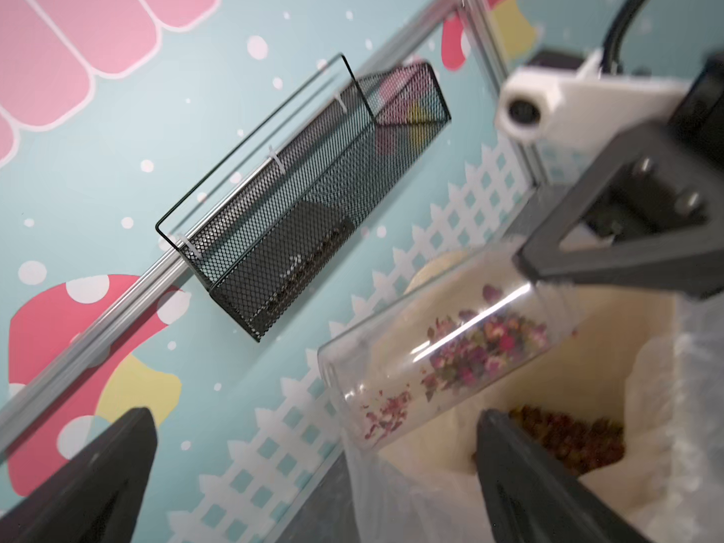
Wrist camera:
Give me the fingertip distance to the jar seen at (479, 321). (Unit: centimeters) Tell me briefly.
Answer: Around 9.5 cm, I'd say.
